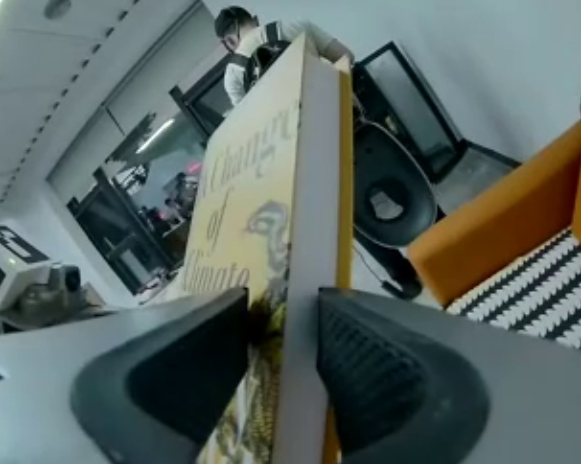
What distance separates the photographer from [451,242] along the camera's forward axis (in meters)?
0.622

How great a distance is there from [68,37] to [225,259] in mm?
2974

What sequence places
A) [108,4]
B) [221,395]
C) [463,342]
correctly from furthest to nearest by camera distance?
1. [108,4]
2. [221,395]
3. [463,342]

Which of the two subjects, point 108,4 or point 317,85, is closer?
point 317,85

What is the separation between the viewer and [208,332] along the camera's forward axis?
91mm

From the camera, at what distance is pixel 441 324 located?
0.077 metres

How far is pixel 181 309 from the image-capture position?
0.091 m

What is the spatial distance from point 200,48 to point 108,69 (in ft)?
3.293

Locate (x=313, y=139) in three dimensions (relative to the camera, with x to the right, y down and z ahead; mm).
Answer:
(10, -39, 118)

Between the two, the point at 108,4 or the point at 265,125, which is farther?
the point at 108,4

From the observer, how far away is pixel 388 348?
0.076 meters

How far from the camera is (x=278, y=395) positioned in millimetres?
109

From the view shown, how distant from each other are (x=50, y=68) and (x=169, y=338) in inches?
127.73

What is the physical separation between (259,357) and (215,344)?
28 millimetres

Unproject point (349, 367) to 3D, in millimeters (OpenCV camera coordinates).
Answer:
(19, 44, 95)

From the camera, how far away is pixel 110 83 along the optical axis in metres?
2.357

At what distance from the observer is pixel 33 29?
139.5 cm

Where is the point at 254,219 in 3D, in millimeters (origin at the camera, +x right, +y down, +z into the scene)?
(-16, -5, 129)

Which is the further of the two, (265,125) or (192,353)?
(265,125)

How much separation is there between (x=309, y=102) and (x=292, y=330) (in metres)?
0.093

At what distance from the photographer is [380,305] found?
0.311 feet

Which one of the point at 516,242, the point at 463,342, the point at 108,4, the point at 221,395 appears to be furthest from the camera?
the point at 108,4

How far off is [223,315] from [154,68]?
10.262 ft
